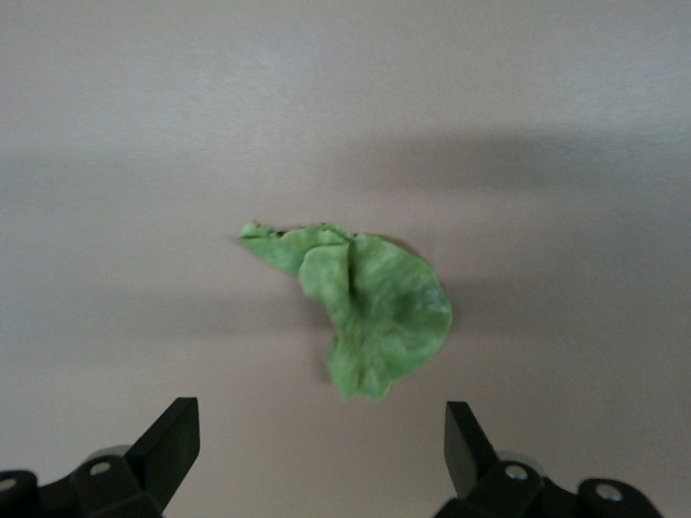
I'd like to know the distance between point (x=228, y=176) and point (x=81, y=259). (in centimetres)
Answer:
Roughly 11.4 cm
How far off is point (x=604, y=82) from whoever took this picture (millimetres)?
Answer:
Roughly 225 mm
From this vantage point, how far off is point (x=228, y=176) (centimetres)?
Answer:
Roughly 24.9 cm
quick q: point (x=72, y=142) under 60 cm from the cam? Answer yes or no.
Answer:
Yes
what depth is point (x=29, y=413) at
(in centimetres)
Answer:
Roughly 30.3 cm
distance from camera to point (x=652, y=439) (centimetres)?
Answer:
Roughly 28.6 cm
